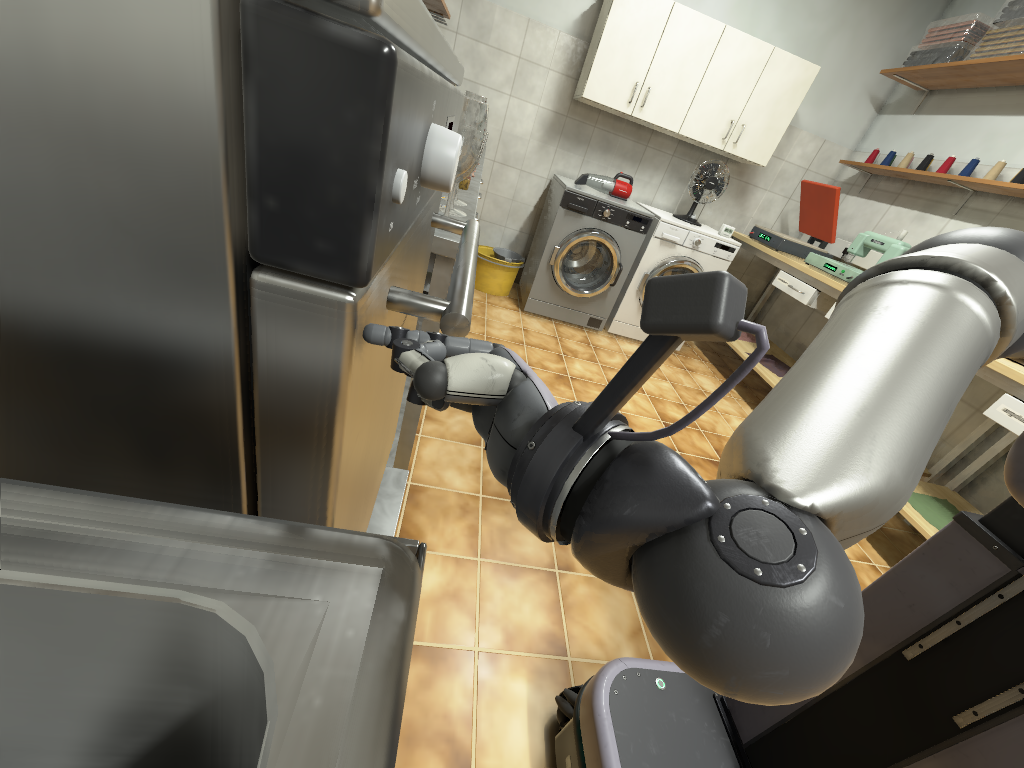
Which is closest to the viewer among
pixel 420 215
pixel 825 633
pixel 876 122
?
pixel 825 633

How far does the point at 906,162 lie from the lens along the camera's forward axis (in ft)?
8.032

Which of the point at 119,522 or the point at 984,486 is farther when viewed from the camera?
the point at 984,486

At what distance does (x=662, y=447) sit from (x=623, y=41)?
298.1 centimetres

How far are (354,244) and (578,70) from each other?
3185mm

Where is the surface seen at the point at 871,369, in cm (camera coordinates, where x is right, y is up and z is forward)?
(14.8, 0.6, 17.2)

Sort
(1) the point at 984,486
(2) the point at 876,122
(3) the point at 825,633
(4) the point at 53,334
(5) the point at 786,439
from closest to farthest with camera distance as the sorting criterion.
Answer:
(3) the point at 825,633 → (5) the point at 786,439 → (4) the point at 53,334 → (1) the point at 984,486 → (2) the point at 876,122

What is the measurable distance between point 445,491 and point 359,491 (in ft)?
3.378

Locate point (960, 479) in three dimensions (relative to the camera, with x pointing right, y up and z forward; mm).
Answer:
(2090, -445, 1942)

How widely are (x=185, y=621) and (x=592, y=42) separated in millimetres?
3264

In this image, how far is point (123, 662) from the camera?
0.170m

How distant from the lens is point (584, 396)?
220.6 cm

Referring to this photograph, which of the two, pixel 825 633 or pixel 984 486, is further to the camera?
pixel 984 486

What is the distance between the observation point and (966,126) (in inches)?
91.17

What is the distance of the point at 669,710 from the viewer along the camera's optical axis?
798 millimetres

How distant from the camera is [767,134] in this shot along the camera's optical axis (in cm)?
261.8

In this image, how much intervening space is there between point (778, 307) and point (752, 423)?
3.804m

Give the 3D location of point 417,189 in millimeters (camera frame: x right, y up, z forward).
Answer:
(-65, 135, 289)

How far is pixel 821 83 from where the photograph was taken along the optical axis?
2757 mm

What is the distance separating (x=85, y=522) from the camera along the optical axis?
16.2cm

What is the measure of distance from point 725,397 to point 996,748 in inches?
96.59

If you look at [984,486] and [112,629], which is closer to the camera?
[112,629]

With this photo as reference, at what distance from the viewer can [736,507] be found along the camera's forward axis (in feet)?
0.434
